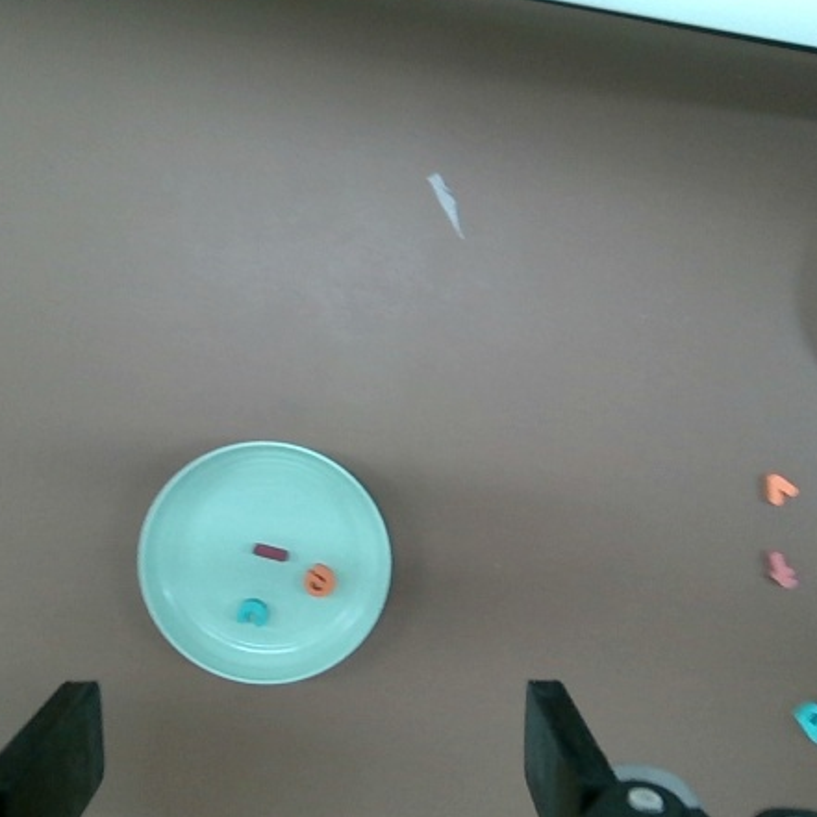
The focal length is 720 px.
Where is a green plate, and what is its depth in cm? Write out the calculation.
Pixel: (247, 495)
Opposite edges: (139, 562), (389, 562)
Apparent size = 389 - 139 = 250 px
Physical size ~ 19.9 cm
Distance from the camera = focal length * physical size / apparent size = 720 * 19.9 / 250 = 57.3 cm
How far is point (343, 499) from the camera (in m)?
0.579
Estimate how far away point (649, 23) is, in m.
0.556
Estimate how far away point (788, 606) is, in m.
0.607
